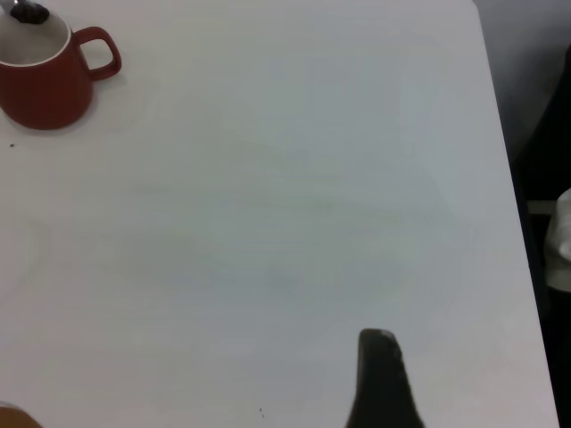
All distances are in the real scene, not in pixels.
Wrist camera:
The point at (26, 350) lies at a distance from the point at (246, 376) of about 7.1 inches.
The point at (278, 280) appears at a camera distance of 19.5 inches.
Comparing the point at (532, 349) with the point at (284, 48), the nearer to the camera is the point at (532, 349).
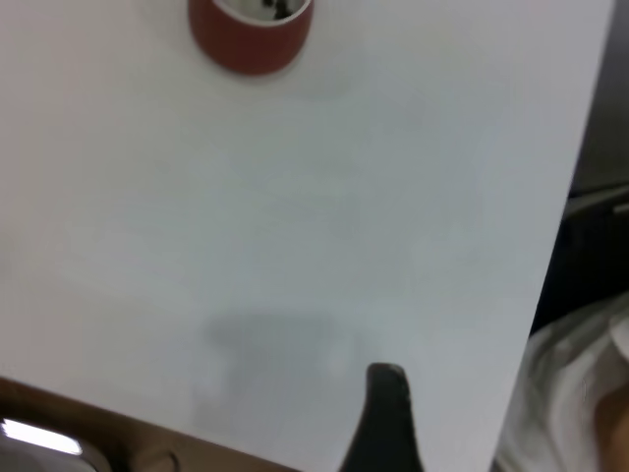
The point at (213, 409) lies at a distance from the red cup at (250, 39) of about 10.8 inches.
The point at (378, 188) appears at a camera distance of 19.6 inches.
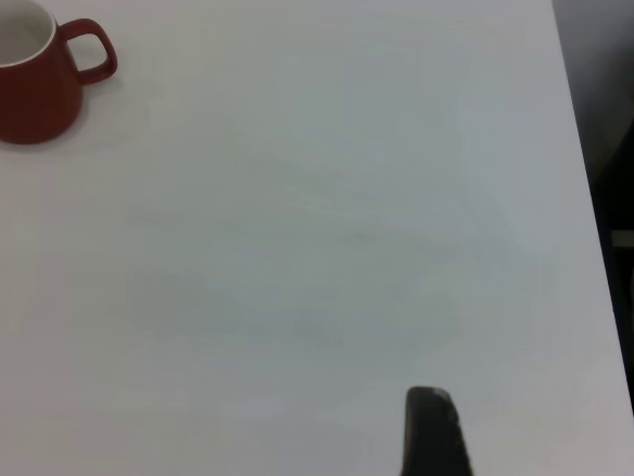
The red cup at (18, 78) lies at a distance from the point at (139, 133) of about 4.3 inches.
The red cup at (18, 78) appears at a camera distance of 19.1 inches.
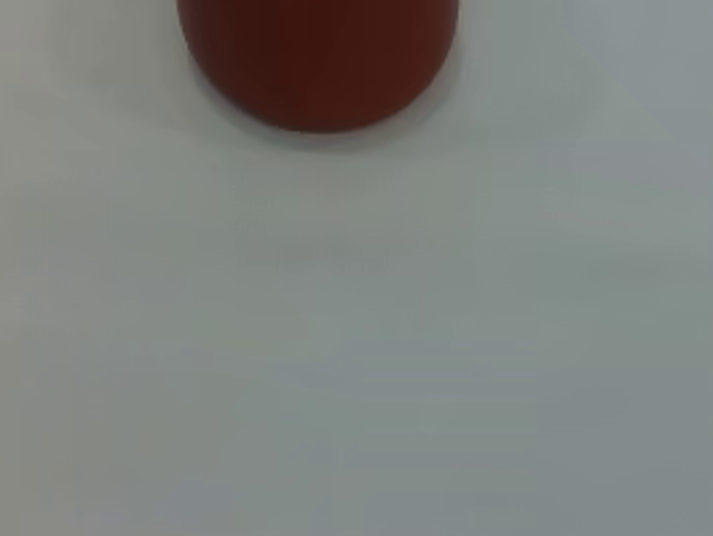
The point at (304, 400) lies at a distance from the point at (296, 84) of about 4.1 inches.
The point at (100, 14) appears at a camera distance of 23.1 inches.
